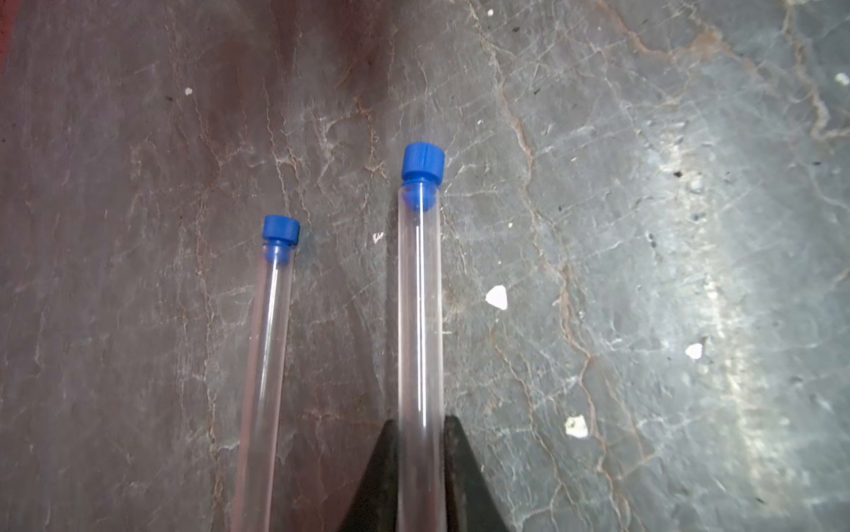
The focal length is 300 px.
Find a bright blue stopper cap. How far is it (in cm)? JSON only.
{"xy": [423, 156], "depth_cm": 10.6}
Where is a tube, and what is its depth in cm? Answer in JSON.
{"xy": [267, 342], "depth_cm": 14.7}
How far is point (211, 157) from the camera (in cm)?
18.4
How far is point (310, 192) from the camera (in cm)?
15.6
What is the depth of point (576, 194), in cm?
11.5
